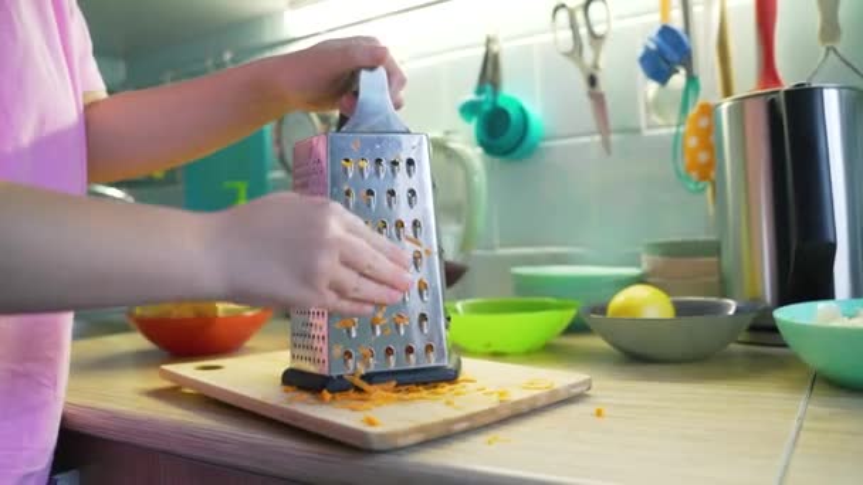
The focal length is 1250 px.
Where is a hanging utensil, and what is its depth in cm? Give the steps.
Position in the image: (500, 112)
Opposite edges: (486, 37), (515, 159)
Size in pixels = √((515 - 486)² + (159 - 37)²) = 125 px
Real size ≈ 16.6 cm
Depth = focal length · real size / size in pixels = 1250 · 16.6 / 125 = 166.0 cm
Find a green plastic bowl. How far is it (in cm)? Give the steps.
Position in the image: (508, 324)
Opposite edges: (450, 328), (574, 315)
Size in pixels = √((574 - 450)² + (328 - 315)²) = 125 px
Real size ≈ 13.5 cm
Depth = focal length · real size / size in pixels = 1250 · 13.5 / 125 = 135.0 cm
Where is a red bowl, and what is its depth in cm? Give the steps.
Position in the image: (200, 332)
Opposite edges: (141, 333), (271, 316)
Size in pixels = √((271 - 141)² + (333 - 316)²) = 131 px
Real size ≈ 15.3 cm
Depth = focal length · real size / size in pixels = 1250 · 15.3 / 131 = 146.0 cm
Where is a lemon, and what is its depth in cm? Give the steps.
Position in the image: (640, 302)
Opposite edges: (609, 304), (672, 304)
Size in pixels = 672 - 609 = 63 px
Real size ≈ 6.5 cm
Depth = focal length · real size / size in pixels = 1250 · 6.5 / 63 = 129.0 cm
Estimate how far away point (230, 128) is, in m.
1.388
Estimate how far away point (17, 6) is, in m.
1.175
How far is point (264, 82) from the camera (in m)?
1.332
